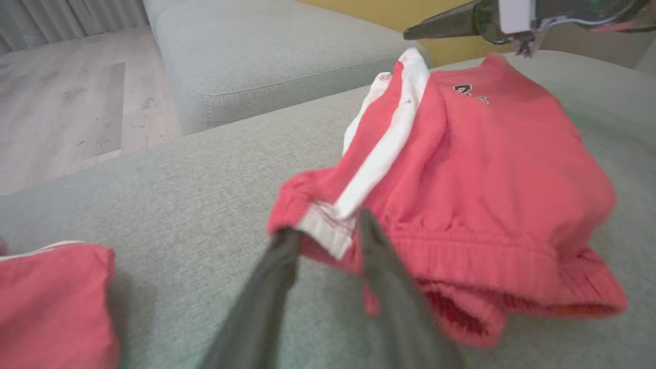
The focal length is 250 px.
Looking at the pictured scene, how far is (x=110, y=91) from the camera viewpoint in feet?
4.092

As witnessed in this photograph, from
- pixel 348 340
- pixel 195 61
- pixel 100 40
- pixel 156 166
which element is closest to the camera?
pixel 348 340

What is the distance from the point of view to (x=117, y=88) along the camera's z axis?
127.4 centimetres

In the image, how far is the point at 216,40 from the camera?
21.07 inches

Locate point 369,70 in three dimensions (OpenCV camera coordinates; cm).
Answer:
(8.4, -25.6, 51.0)

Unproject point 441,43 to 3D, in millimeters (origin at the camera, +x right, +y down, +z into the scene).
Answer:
(279, -375, 605)

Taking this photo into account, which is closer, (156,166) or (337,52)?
(156,166)

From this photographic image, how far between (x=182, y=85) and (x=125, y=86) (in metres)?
1.231

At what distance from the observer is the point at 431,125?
15.9 cm

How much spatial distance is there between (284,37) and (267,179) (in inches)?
18.84

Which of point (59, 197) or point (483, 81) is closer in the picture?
point (59, 197)

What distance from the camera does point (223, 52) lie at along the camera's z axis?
483 millimetres

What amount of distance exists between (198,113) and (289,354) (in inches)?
17.03

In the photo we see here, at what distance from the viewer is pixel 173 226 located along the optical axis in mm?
149

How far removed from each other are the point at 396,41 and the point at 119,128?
1.082 metres

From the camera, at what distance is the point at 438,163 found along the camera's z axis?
0.452 feet

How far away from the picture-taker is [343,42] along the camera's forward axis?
51.7 cm

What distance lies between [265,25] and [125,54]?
1851 mm

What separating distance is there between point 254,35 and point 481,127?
21.87 inches

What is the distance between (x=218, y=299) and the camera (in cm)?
11.6

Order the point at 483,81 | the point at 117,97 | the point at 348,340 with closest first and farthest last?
the point at 348,340 → the point at 483,81 → the point at 117,97

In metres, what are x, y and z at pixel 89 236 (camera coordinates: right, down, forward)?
(-0.145, 0.025, 0.146)

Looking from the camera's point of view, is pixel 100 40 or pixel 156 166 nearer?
pixel 156 166
